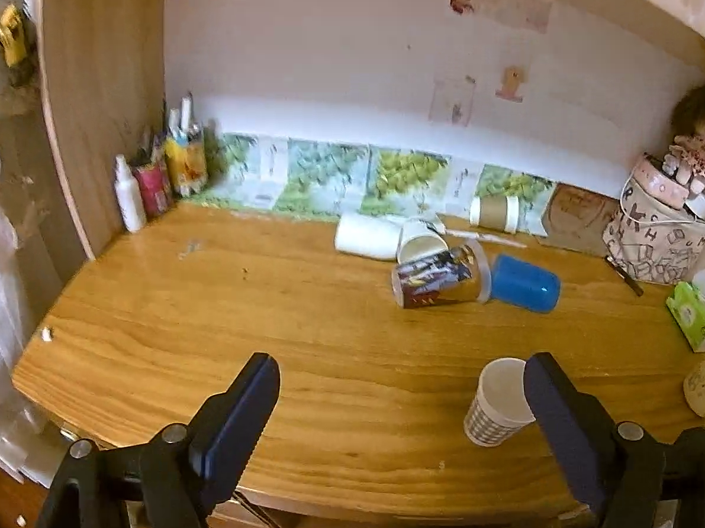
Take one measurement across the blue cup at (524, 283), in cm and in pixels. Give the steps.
Real span ≈ 6.4 cm
Endpoints: (518, 306), (531, 264)
Span in the image = √((531 - 518)² + (306 - 264)²) = 44 px
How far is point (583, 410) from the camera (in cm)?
8.1
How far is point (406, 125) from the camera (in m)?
0.608
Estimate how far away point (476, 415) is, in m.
0.323
